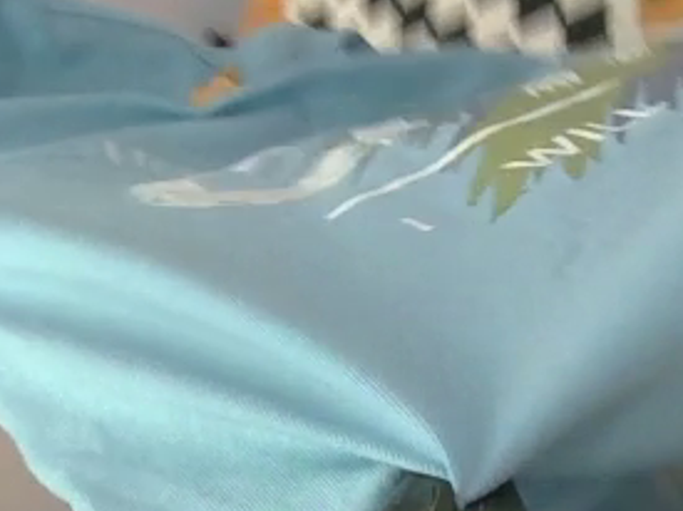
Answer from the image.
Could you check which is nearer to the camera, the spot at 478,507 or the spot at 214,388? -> spot at 478,507
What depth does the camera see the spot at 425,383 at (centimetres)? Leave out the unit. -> 14.7
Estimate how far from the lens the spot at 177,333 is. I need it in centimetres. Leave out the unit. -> 17.2
